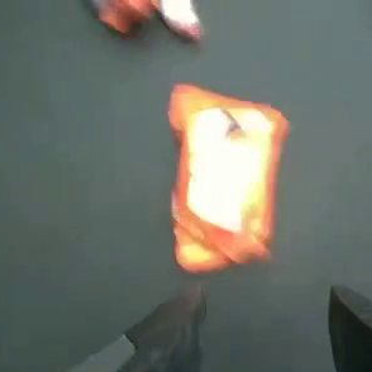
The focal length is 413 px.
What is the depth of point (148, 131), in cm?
20.2
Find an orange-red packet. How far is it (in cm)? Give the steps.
Position in the image: (229, 177)
Endpoints: (228, 96), (228, 264)
Apparent span = 264 − 96 = 168 px
True span ≈ 7.7 cm
Distance from the camera = focal length × true span / apparent span = 413 × 7.7 / 168 = 18.9 cm
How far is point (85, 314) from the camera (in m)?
0.189
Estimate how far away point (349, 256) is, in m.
0.199
